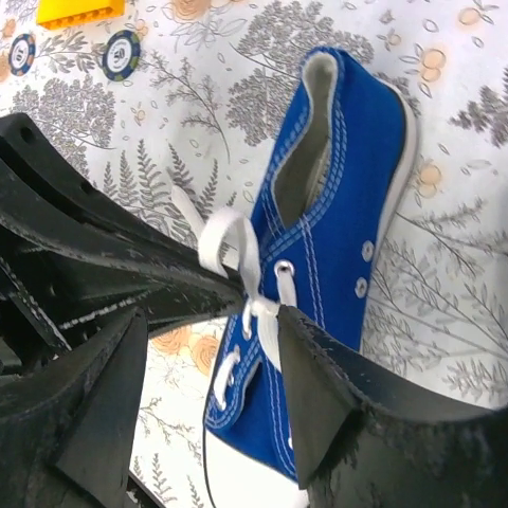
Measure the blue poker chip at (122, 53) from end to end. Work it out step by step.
Physical size ≈ 4.0 cm
Endpoints: (113, 79), (131, 31)
Size in pixels = √((131 − 113)² + (79 − 31)²) = 51 px
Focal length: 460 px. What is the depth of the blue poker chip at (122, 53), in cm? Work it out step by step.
Depth = focal length × physical size ÷ size in pixels = 460 × 4.0 ÷ 51 = 36.1 cm
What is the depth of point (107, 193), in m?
0.37
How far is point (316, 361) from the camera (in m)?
0.10
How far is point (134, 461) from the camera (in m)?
0.34
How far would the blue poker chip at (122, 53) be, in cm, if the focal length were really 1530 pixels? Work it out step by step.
Depth = focal length × physical size ÷ size in pixels = 1530 × 4.0 ÷ 51 = 120.0 cm
